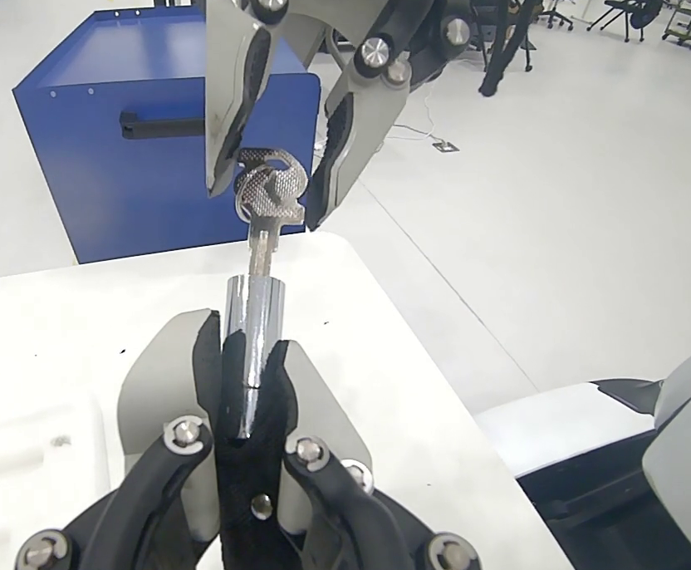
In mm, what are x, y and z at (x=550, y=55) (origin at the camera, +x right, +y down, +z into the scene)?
(1996, -2257, 4701)

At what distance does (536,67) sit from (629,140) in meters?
1.551

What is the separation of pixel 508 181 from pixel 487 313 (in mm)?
1112

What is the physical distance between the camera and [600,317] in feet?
5.404

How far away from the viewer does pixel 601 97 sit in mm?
3793

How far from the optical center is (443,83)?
361.8cm

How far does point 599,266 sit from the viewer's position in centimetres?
191.3

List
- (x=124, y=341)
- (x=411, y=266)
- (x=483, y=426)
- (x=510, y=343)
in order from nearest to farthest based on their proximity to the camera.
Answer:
(x=124, y=341) < (x=483, y=426) < (x=510, y=343) < (x=411, y=266)

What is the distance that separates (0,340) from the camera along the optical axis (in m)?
0.407

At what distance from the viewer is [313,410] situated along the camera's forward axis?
0.096 m

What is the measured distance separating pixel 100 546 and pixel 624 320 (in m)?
1.918

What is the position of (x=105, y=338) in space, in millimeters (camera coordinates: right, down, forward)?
(-294, 61, 440)

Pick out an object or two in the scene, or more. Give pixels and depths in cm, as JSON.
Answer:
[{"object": "silver key", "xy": [267, 196], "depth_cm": 13.1}, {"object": "blue cabinet", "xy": [157, 121], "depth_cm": 52.7}, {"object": "lock", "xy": [254, 320], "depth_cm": 11.7}]

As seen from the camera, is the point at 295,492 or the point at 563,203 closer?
the point at 295,492

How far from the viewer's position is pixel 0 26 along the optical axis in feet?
13.935

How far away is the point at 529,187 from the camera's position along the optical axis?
2386 millimetres

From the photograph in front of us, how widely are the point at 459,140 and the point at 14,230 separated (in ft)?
8.249

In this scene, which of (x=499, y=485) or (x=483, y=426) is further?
(x=483, y=426)
